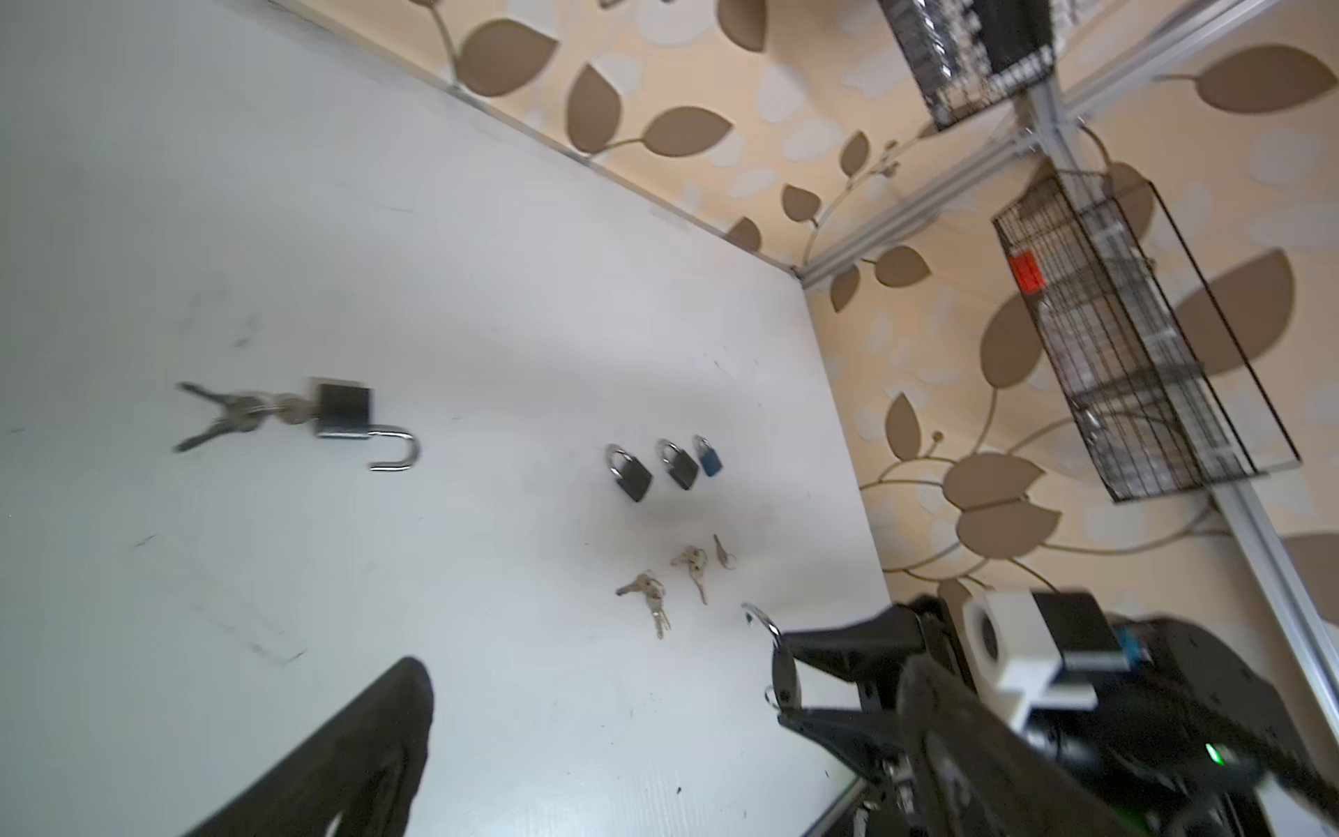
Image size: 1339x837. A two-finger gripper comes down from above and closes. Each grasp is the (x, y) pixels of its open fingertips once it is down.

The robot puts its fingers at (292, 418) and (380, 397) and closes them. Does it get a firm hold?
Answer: Yes

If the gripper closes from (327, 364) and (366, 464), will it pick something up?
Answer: Yes

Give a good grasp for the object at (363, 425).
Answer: [[292, 413], [391, 416]]

